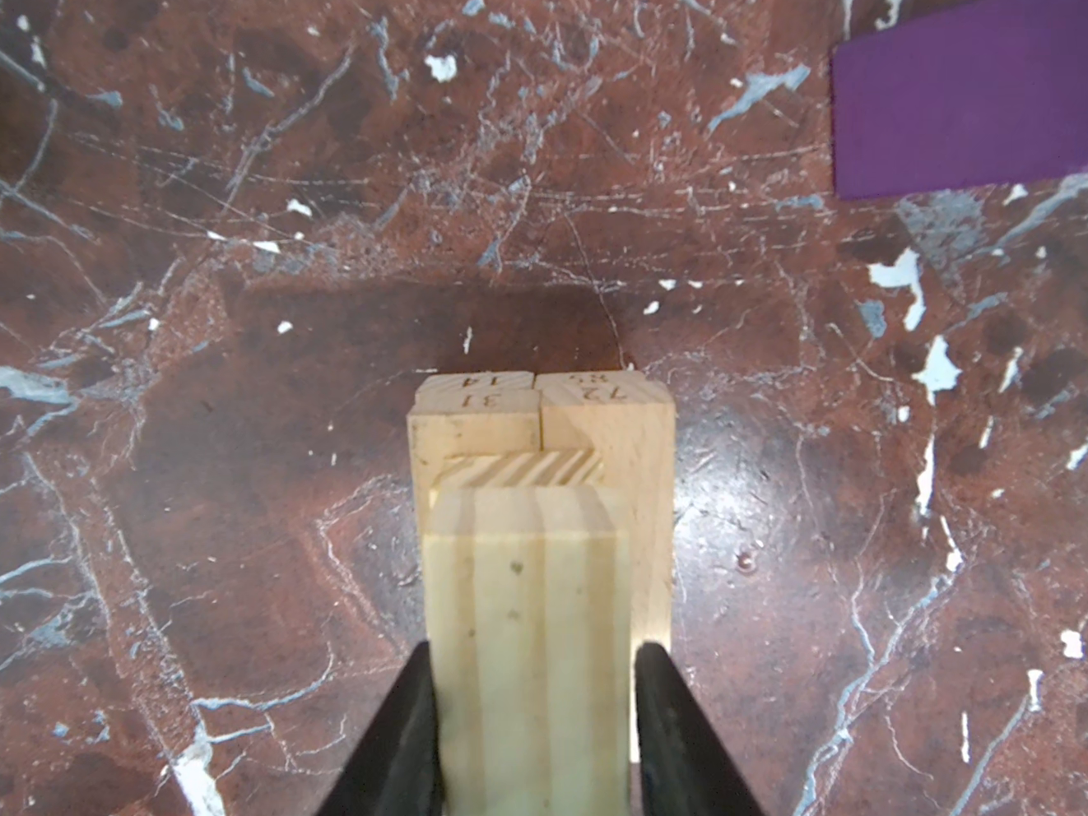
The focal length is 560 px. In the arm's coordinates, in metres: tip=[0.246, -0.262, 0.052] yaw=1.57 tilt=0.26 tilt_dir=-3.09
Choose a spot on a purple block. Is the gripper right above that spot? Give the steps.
Purple block: pixel (975, 85)
Going straight down, the gripper lands at: (542, 683)
Error right in the image ≈ 0.078 m
Error up in the image ≈ 0.094 m
Image right, in the arm's axes = (cos(yaw), sin(yaw)) = (cos(1.57), sin(1.57)) = (0.001, 1.000)
Image up, in the arm's axes = (-sin(yaw), cos(yaw)) = (-1.000, 0.001)
Move = error right · image right + error up · image up = 0.078 · (0.001, 1.000) + 0.094 · (-1.000, 0.001) = (-0.094, 0.078) m
New position = tip + move = (0.246, -0.262) + (-0.094, 0.078) = (0.152, -0.184) m
Distance to move = √((-0.094)² + 0.078²) = 0.122 m
Lined up (within 0.02 m)? 0.122 ≥ 0.02, so no
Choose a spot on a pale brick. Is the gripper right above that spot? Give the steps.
Pale brick: pixel (531, 581)
Going straight down, the gripper lands at: (542, 683)
Error right in the image ≈ -0.001 m
Error up in the image ≈ 0.026 m
Image right, in the arm's axes = (cos(yaw), sin(yaw)) = (cos(1.57), sin(1.57)) = (0.001, 1.000)
Image up, in the arm's axes = (-sin(yaw), cos(yaw)) = (-1.000, 0.001)
Move = error right · image right + error up · image up = -0.001 · (0.001, 1.000) + 0.026 · (-1.000, 0.001) = (-0.026, -0.001) m
New position = tip + move = (0.246, -0.262) + (-0.026, -0.001) = (0.220, -0.263) m
Distance to move = √((-0.026)² + (-0.001)²) = 0.026 m
Lined up (within 0.02 m)? 0.026 ≥ 0.02, so no
